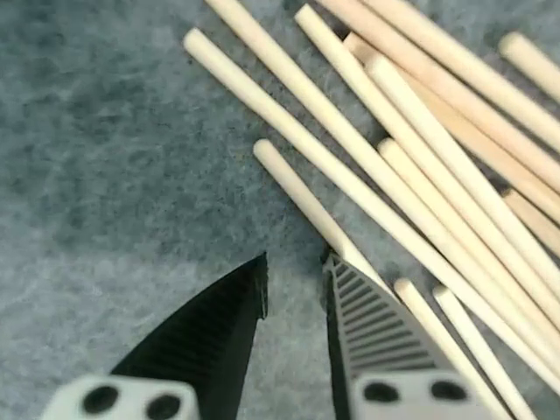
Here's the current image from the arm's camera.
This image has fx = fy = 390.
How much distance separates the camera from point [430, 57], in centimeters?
9.7 cm.
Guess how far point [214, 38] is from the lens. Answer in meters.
0.100 m.
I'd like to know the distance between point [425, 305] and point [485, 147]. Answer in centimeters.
5.0 cm.
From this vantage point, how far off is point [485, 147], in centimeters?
10.5 cm.
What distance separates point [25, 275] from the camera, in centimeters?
12.7 cm.
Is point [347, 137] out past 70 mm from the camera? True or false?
True.
